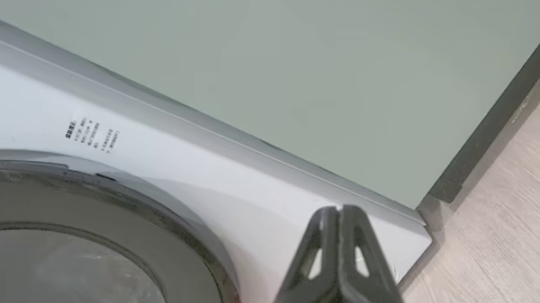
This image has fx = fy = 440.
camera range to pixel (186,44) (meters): 0.505
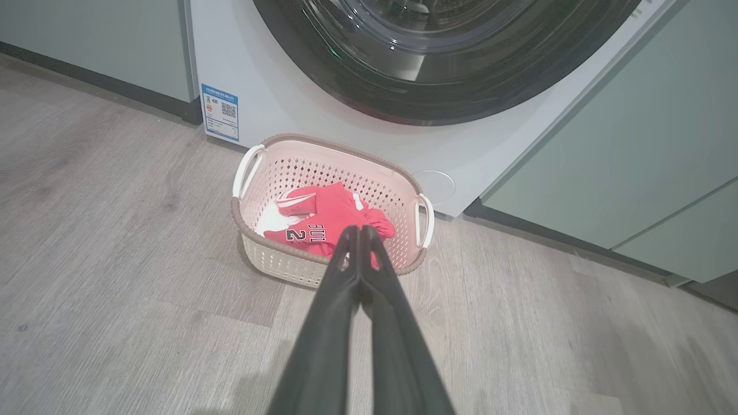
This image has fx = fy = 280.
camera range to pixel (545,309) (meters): 0.680
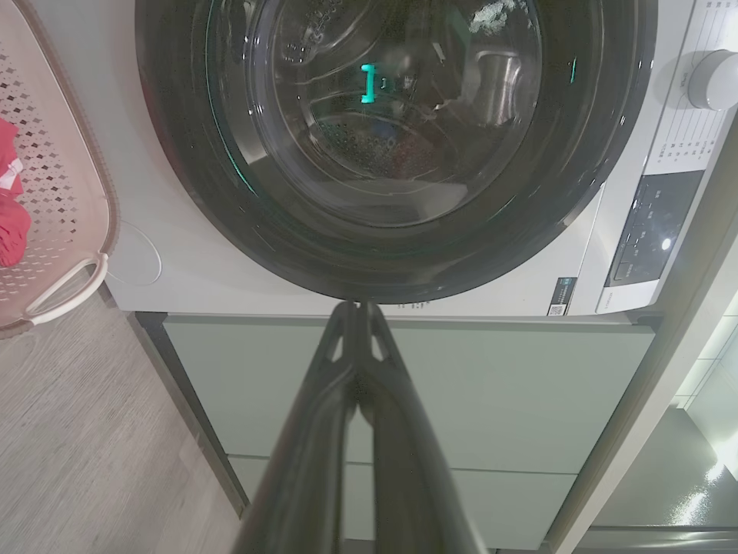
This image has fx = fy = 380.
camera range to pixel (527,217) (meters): 0.434
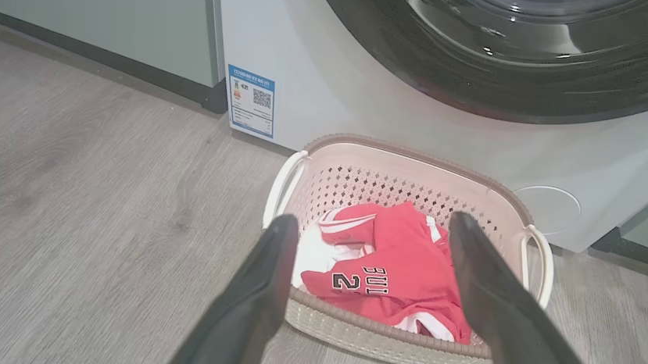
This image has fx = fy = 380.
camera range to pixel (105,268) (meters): 0.518
